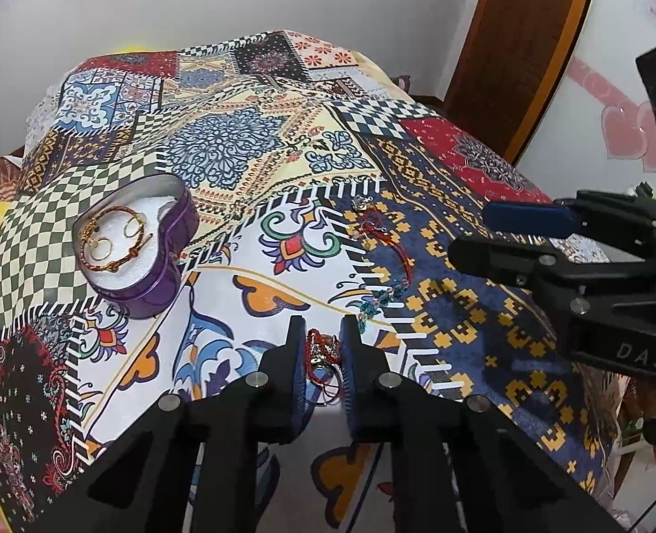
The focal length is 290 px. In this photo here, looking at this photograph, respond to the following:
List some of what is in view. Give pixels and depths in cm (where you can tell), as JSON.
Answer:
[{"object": "purple heart-shaped tin", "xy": [136, 250], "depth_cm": 15.5}, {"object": "red-thread bracelet", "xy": [322, 357]}]

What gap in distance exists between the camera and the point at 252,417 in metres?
0.066

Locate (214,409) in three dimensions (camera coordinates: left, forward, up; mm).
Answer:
(29, 65, -38)

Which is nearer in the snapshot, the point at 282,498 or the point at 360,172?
the point at 282,498

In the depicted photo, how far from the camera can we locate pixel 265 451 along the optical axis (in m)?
0.092

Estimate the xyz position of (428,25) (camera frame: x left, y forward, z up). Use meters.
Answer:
(-0.657, 1.280, 1.535)

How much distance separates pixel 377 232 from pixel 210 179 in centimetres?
14.7

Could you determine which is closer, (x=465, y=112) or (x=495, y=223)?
(x=495, y=223)

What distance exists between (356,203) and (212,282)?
0.342ft

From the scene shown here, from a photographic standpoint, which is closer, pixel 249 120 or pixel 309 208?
pixel 309 208

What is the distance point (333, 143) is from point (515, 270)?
175mm

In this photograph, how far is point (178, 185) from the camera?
0.585 ft

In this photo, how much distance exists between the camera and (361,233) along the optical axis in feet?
0.564

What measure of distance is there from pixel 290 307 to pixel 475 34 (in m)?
2.187

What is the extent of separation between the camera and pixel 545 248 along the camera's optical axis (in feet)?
0.295

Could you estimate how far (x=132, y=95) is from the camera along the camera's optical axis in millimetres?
339

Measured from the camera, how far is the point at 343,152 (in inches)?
8.59

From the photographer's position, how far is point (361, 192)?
0.195 metres
